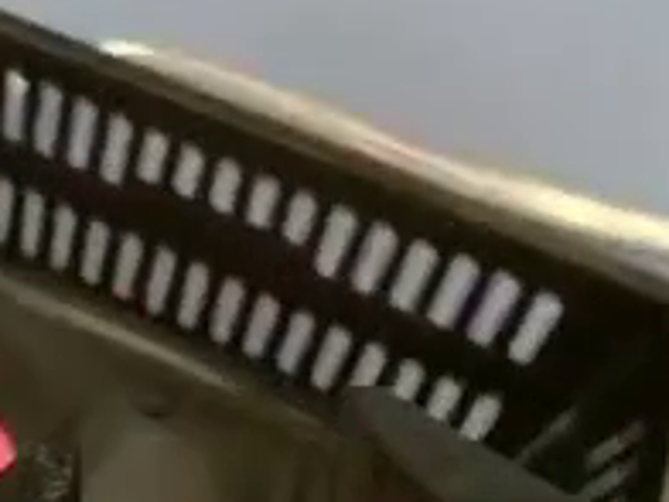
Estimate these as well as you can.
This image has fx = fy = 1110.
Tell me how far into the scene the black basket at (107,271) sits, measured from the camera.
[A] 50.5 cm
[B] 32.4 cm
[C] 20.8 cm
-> [C]
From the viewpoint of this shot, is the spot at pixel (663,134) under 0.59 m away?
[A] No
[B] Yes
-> [B]
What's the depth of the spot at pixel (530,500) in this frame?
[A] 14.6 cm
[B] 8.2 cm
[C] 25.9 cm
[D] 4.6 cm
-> [B]
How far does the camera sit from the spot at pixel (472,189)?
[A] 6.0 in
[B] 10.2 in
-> [B]
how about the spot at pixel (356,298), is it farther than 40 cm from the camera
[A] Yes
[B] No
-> [B]
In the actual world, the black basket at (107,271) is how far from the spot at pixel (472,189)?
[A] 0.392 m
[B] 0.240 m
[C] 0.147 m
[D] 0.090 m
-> [D]
